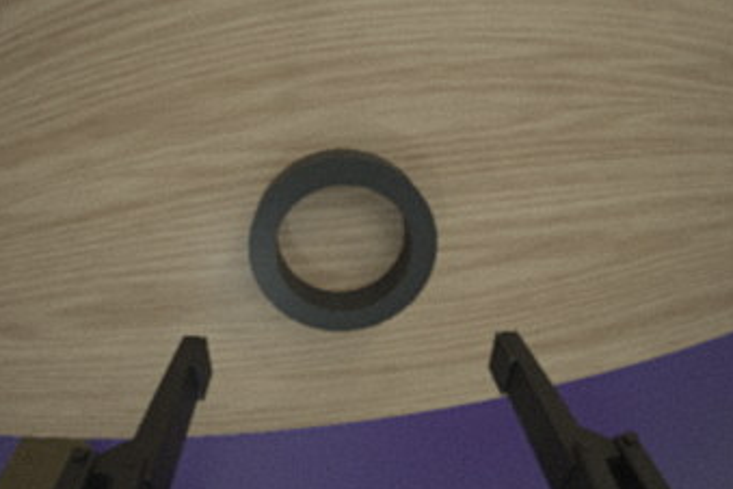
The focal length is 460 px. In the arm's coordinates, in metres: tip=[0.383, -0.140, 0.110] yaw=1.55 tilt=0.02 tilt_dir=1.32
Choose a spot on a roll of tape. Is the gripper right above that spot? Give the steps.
Roll of tape: at (347, 301)
Spot straight below the gripper: (335, 227)
Error right in the picture ≈ 0.007 m
Error up in the picture ≈ -0.043 m
Picture right, in the arm's axes = (cos(yaw), sin(yaw)) = (cos(1.55), sin(1.55)) = (0.021, 1.000)
Picture up, in the arm's axes = (-sin(yaw), cos(yaw)) = (-1.000, 0.021)
Move = error right × picture right + error up × picture up = 0.007 × (0.021, 1.000) + (-0.043) × (-1.000, 0.021) = (0.043, 0.006) m
Target = tip + move = (0.383, -0.140) + (0.043, 0.006) = (0.426, -0.134) m
Length of the move = √(0.043² + 0.006²) = 0.043 m
Lined up (within 0.02 m)? 0.043 ≥ 0.02, so no
